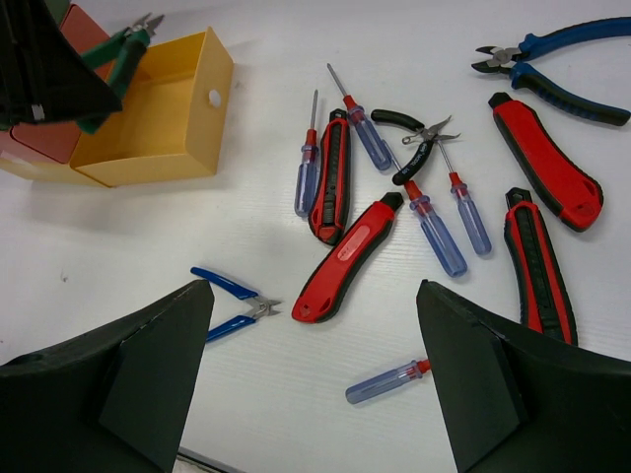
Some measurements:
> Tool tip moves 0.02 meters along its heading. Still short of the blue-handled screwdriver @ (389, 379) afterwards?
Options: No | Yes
Yes
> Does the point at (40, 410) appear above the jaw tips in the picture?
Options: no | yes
no
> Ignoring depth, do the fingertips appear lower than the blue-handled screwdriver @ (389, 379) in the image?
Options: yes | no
no
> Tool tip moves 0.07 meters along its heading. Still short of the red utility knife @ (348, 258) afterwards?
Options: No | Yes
Yes
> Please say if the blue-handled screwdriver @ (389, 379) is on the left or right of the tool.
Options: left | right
right
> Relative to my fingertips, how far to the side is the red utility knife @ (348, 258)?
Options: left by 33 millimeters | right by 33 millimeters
right by 33 millimeters
